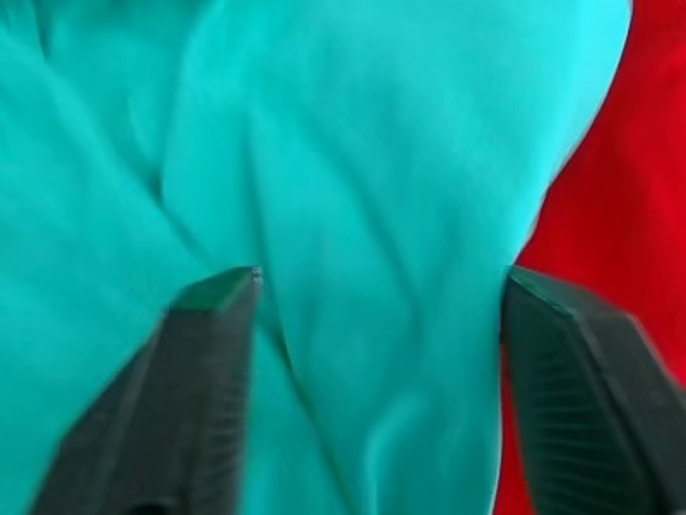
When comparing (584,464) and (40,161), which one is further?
(40,161)

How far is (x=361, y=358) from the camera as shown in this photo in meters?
0.106

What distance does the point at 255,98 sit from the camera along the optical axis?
12.2 centimetres

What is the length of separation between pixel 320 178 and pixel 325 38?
27mm

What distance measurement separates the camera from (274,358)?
110 millimetres

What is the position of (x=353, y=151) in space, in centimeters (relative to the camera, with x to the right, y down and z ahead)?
(0.2, -1.8, 11.2)

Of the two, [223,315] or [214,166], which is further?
[214,166]

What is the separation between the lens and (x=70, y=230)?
0.119m

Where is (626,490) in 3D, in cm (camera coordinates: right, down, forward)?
(2.6, 2.1, 6.2)

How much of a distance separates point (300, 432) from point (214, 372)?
0.040 m

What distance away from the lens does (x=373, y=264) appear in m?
0.107

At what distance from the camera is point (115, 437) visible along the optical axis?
0.064 m

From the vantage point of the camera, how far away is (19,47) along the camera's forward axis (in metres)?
0.128

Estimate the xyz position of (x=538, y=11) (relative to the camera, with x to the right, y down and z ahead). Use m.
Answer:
(0.033, -0.041, 0.111)

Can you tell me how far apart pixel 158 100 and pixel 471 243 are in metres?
0.067

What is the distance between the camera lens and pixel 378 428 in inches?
4.05

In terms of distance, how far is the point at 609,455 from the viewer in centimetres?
6.5

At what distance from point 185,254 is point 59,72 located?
4.6 centimetres

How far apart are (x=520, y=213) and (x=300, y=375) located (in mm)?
43

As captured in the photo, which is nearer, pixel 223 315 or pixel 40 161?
pixel 223 315

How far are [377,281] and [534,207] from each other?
0.027m
